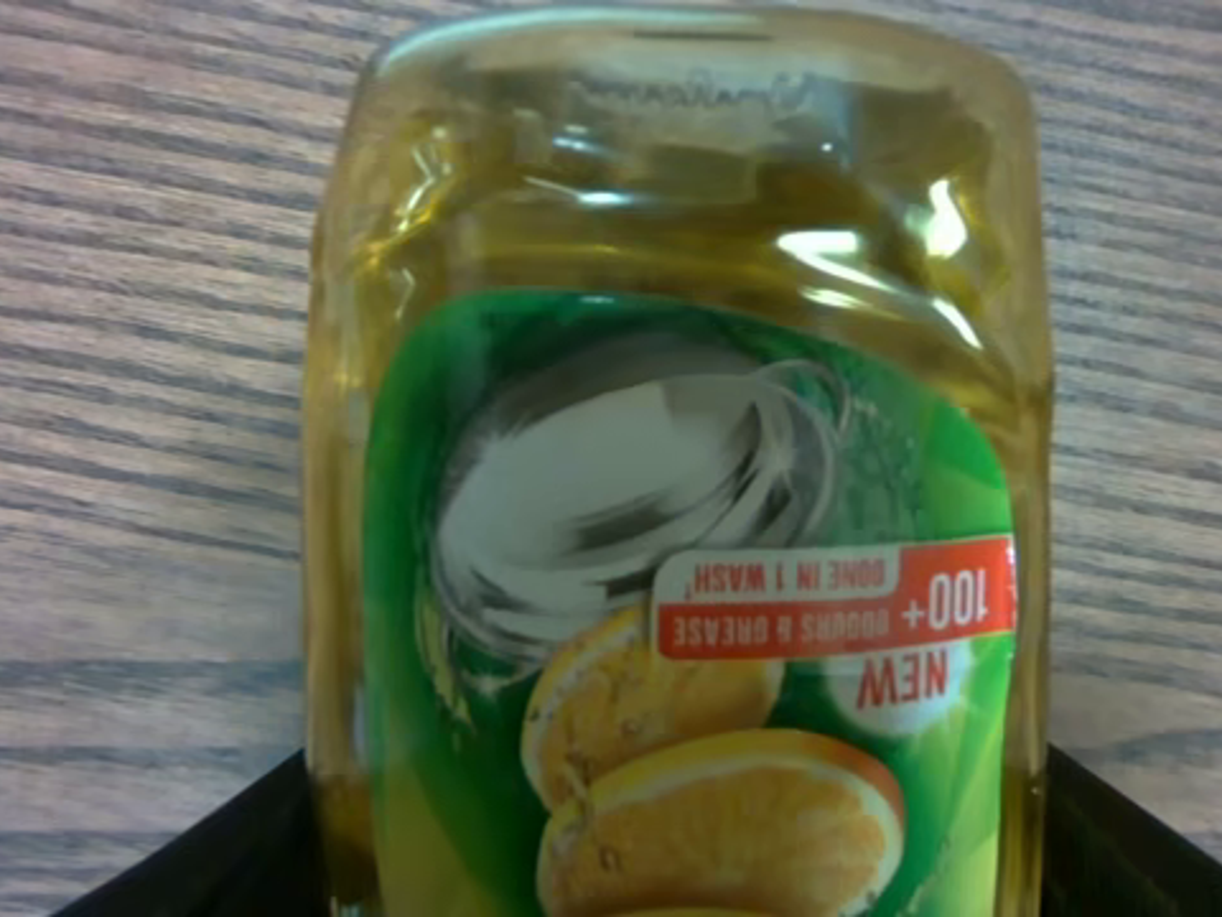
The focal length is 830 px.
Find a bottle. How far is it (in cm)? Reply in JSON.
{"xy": [678, 370], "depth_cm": 6.7}
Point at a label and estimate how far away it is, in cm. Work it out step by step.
Position in the image: (691, 538)
Edges: (365, 603), (1014, 603)
Size in the image = 1014 - 365 = 649 px
Real size ≈ 5.5 cm
Depth = focal length × real size / size in the image = 830 × 5.5 / 649 = 7.0 cm
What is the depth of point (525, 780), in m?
0.064
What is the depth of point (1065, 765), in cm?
7.8
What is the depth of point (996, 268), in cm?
9.6
